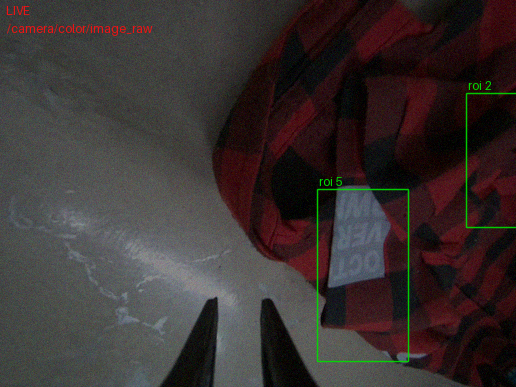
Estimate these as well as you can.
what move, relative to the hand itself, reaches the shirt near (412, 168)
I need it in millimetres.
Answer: Right 114 millimeters, up 35 millimeters, forward 68 millimeters
